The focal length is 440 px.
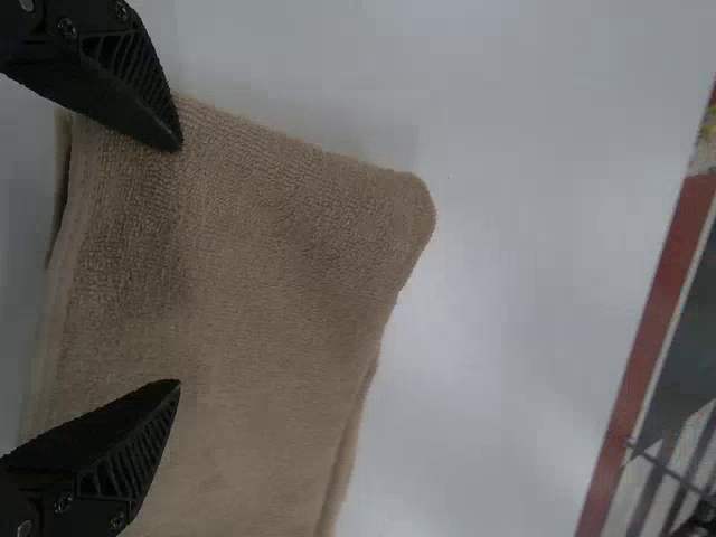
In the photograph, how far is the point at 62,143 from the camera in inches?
6.93

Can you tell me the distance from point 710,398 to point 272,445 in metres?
4.947

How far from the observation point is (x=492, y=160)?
11.63 inches

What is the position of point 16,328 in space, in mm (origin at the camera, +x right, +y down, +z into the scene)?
(-148, 28, 189)

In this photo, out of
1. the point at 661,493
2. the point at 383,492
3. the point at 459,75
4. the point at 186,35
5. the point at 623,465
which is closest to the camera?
the point at 186,35

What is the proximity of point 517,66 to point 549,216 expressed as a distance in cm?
12.5

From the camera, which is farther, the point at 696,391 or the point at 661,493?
the point at 661,493

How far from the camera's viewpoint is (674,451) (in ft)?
12.702

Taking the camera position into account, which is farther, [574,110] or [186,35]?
[574,110]

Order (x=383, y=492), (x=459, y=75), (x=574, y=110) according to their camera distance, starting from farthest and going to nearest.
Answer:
(x=383, y=492) → (x=574, y=110) → (x=459, y=75)

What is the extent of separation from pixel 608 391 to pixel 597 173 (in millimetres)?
305

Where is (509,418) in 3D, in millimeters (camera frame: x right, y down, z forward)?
(151, 154, 435)

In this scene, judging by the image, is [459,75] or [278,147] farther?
[459,75]

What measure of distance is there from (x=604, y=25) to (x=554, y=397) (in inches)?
13.89

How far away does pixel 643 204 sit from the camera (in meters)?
0.416

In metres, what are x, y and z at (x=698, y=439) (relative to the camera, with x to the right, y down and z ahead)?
(3.236, 1.661, 4.125)

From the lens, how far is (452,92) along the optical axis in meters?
0.258

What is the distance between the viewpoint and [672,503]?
4.583m

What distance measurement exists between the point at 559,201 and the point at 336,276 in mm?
203

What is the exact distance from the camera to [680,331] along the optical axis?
114.96 inches

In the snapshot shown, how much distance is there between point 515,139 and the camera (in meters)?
0.298

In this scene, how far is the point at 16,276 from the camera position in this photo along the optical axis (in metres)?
0.181

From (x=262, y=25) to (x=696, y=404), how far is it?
15.654 ft
